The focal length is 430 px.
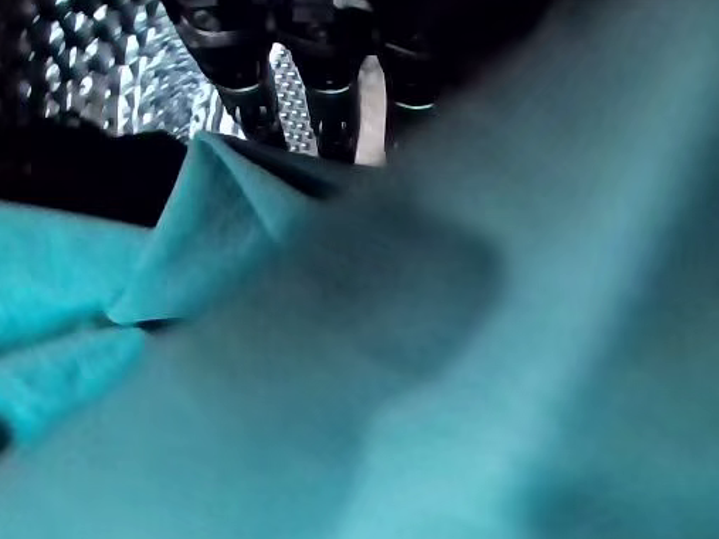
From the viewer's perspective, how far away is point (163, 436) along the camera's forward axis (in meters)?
0.081

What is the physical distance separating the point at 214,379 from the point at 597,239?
2.93 inches

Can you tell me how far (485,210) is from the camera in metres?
0.078

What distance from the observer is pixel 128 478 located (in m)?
0.078

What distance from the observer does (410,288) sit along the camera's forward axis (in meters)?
0.081

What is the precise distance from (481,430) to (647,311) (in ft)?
0.111

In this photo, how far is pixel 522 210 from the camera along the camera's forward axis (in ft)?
0.248

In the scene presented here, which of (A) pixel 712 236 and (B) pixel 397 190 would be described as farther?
(B) pixel 397 190

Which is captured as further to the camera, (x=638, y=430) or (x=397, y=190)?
(x=397, y=190)

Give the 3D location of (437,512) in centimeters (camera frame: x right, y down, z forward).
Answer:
(1.2, 3.8, 6.6)

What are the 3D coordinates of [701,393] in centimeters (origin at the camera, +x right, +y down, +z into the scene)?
(5.4, 2.0, 6.2)

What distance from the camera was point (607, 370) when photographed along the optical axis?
0.218 ft

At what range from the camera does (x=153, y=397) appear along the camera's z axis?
8.6 centimetres

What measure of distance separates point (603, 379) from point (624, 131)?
4.2 centimetres

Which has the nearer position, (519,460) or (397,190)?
(519,460)

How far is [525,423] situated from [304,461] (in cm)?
3.8

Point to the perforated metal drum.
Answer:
[98,39]

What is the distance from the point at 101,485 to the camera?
0.078 metres
